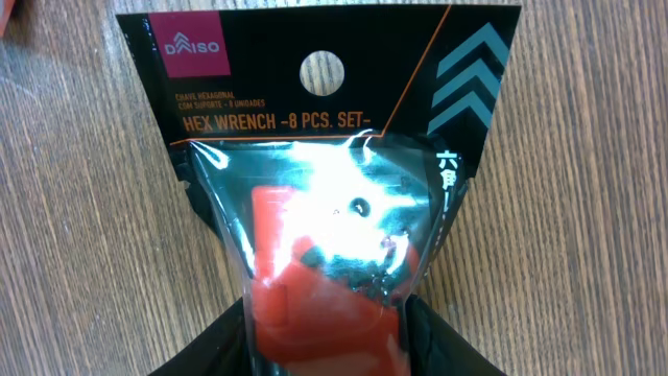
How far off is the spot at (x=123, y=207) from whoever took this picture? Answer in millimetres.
It's roughly 99 mm from the lens.

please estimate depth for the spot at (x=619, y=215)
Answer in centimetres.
9.5 cm or so.

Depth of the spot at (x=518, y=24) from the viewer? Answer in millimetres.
It's roughly 90 mm from the lens.

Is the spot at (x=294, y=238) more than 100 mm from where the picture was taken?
nope

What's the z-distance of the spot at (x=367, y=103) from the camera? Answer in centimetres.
About 7.9 cm from the camera.

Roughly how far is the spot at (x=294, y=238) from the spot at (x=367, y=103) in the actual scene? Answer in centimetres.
Estimated: 3.5 cm.

